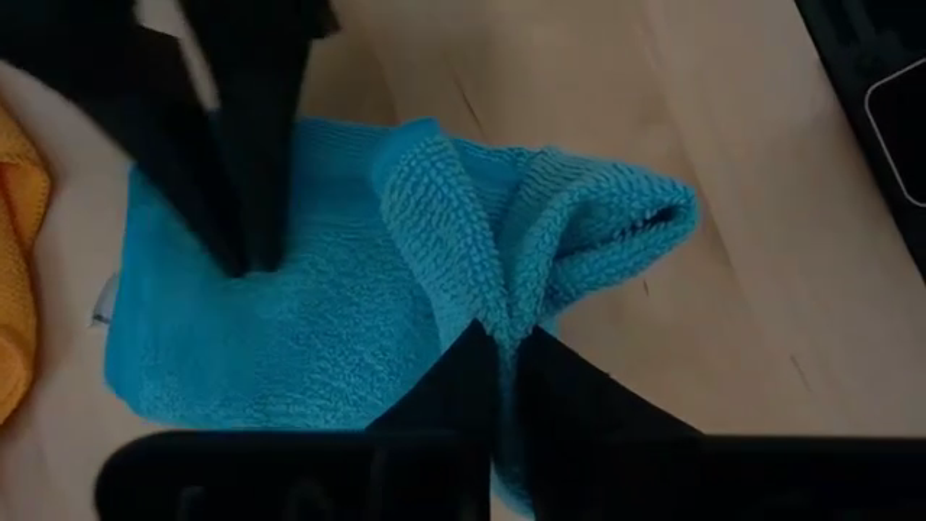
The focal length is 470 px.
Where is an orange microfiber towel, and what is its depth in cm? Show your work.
Position in the image: (23, 175)
Edge pixels: (25, 136), (25, 392)
Apparent size = 392 − 136 = 256 px
Physical size ≈ 9.1 cm
Depth = focal length × physical size / apparent size = 470 × 9.1 / 256 = 16.7 cm
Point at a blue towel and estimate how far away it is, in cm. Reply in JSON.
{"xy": [455, 230], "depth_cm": 10.7}
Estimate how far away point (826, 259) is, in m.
0.152
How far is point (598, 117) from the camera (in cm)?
16.0
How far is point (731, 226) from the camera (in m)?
0.155
